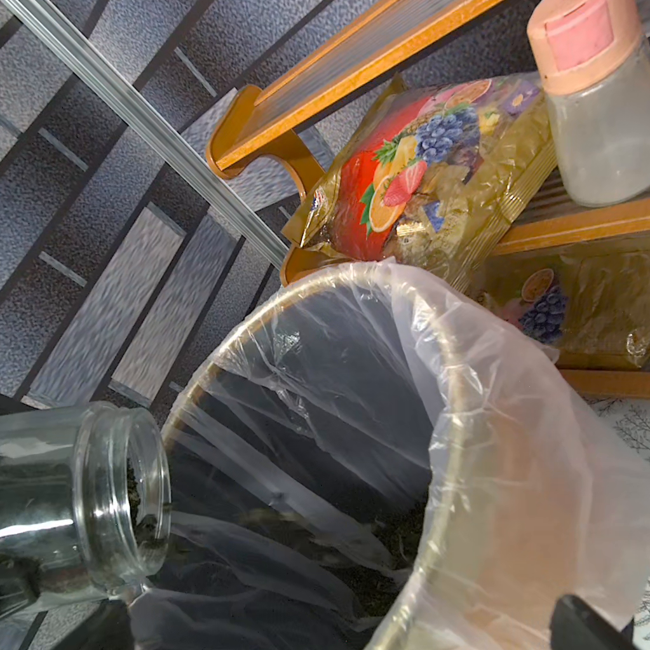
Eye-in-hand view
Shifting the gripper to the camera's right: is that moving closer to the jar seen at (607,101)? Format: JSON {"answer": "yes"}
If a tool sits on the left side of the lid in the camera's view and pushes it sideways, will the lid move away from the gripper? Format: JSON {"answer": "yes"}
